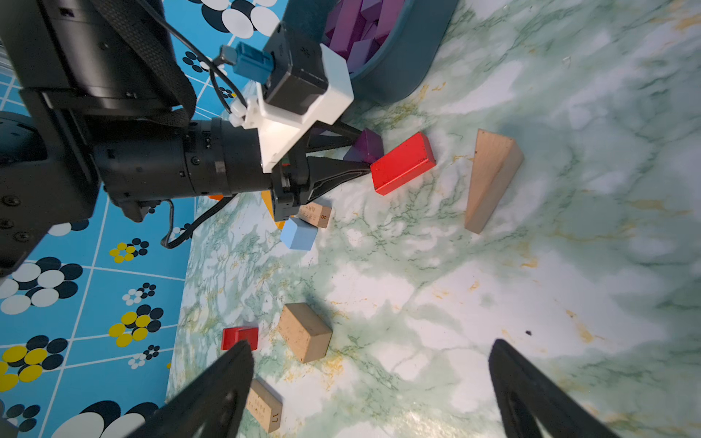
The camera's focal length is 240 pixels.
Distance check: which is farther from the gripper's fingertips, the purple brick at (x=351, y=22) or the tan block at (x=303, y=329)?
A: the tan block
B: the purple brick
B
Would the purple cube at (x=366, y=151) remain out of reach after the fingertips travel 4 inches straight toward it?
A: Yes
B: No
A
